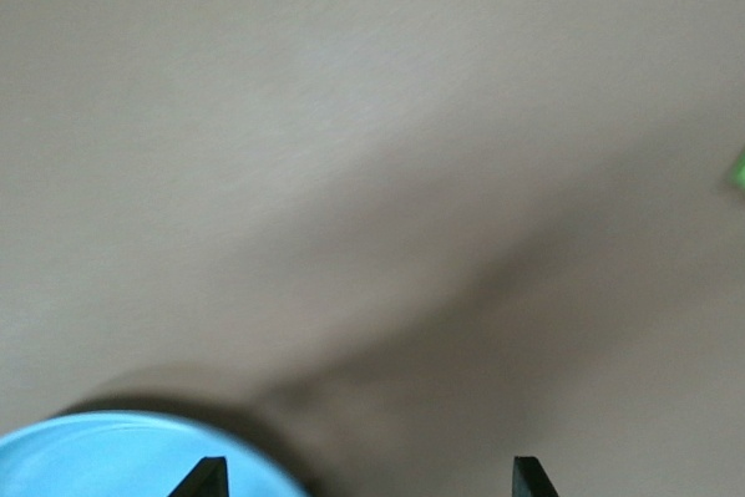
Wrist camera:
Along the line the hand is pointing, how far ahead of the fingertips does the blue plate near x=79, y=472 lie?
[A] 0.066 meters [B] 0.021 meters [C] 0.037 meters [D] 0.011 meters
A
Could you work out how far sideways the hand must move to line up with the blue plate?
[A] right by 0.148 meters [B] left by 0.148 meters
B
In its own camera frame, must the tool tip rise or drop to point straight at the blue plate?
[A] up [B] down
B
